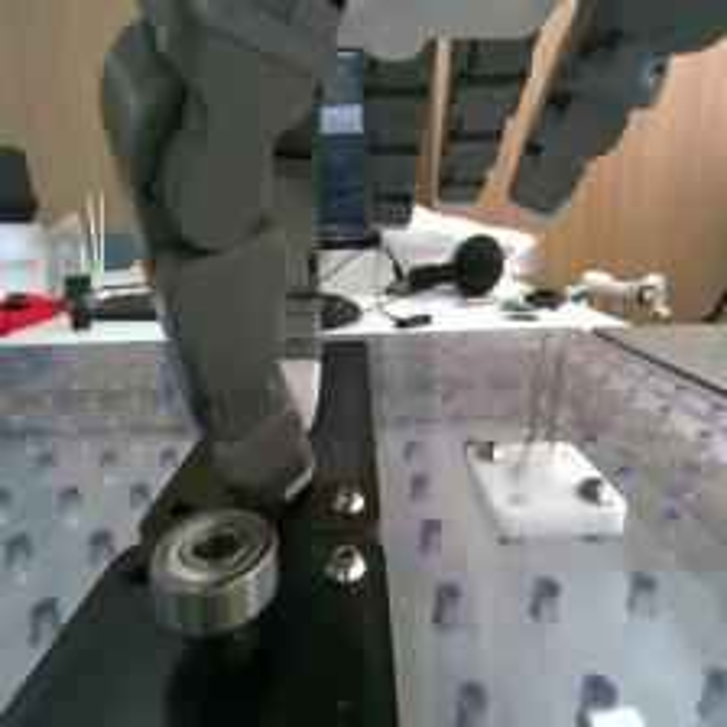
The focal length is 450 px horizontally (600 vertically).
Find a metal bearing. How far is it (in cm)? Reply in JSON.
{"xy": [215, 605], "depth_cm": 7.8}
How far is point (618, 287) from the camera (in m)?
2.40
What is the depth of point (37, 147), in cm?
257.3
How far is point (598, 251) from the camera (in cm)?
263.6
